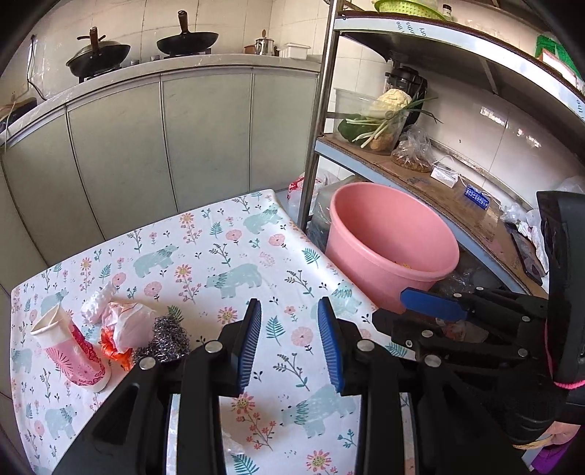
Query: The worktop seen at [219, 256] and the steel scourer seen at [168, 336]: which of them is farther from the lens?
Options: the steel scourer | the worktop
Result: the worktop
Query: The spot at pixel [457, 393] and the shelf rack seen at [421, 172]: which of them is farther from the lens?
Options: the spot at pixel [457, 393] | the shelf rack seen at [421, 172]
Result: the shelf rack seen at [421, 172]
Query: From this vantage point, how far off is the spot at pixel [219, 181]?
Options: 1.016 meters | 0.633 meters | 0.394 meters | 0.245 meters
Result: 1.016 meters
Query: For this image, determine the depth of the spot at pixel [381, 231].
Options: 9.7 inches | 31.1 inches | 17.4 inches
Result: 17.4 inches
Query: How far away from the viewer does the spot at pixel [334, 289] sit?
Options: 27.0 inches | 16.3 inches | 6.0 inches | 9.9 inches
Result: 9.9 inches
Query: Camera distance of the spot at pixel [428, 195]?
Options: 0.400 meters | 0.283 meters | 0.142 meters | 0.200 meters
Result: 0.400 meters
